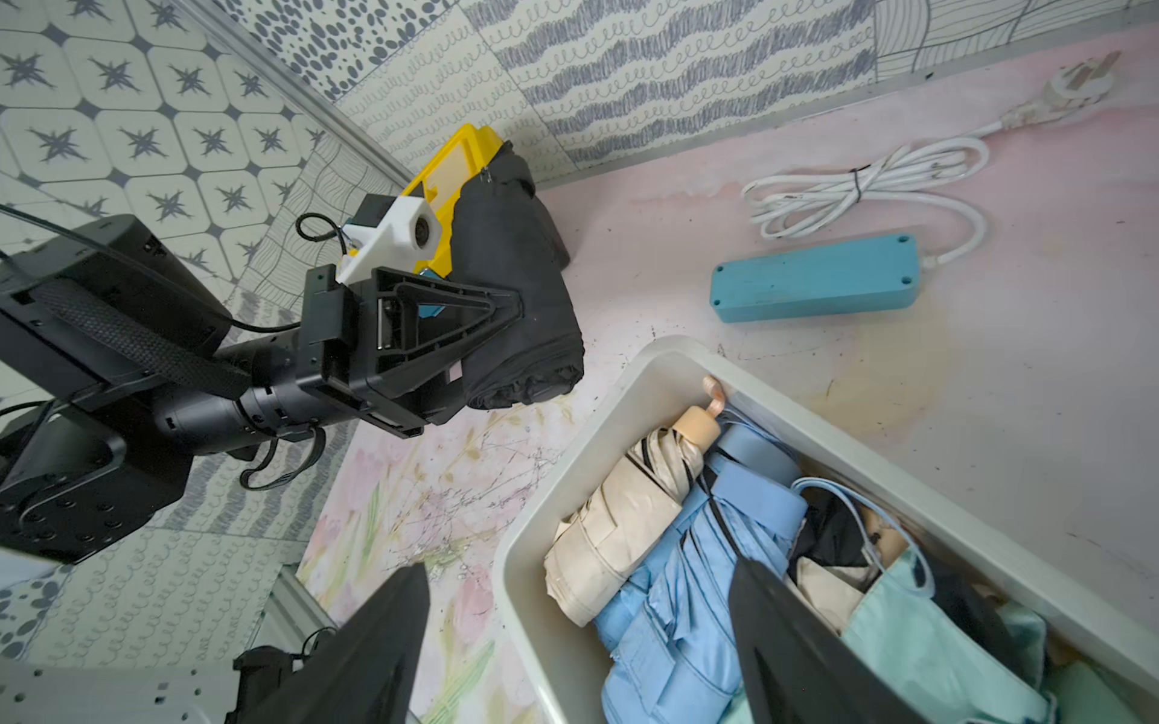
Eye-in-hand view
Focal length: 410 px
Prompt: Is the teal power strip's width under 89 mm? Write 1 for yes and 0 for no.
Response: 1

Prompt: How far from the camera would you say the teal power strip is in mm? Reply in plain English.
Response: The depth is 332 mm.

